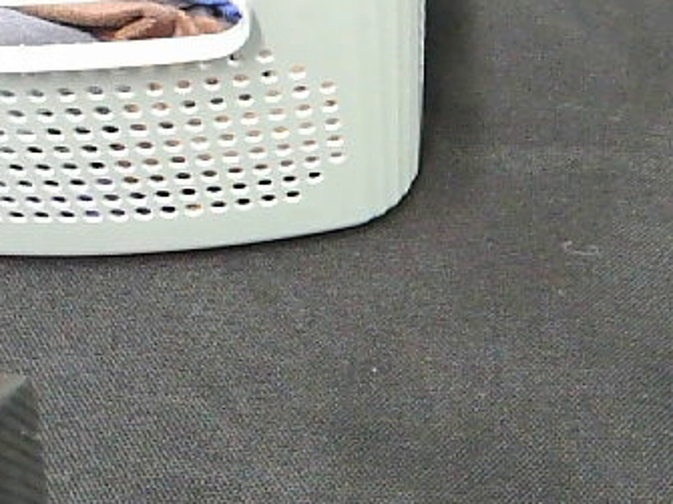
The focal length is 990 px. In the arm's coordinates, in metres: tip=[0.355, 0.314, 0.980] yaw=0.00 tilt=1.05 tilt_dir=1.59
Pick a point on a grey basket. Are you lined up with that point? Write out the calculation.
Grey basket: at (153, 97)
Going straight down, the gripper lands: below the image
Offset right in the image ≈ -0.110 m
Offset up in the image ≈ 0.207 m
Image right, in the arm's axes = (cos(yaw), sin(yaw)) = (cos(0.00), sin(0.00)) = (1.000, 0.000)
Image up, in the arm's axes = (-sin(yaw), cos(yaw)) = (0.000, 1.000)
Move = offset right × image right + offset up × image up = -0.110 × (1.000, 0.000) + 0.207 × (0.000, 1.000) = (-0.110, 0.207) m
Goal = tip + move = (0.355, 0.314) + (-0.110, 0.207) = (0.245, 0.521) m
Length of the move = √((-0.110)² + 0.207²) = 0.234 m
Lined up (within 0.02 m)? 0.234 ≥ 0.02, so no
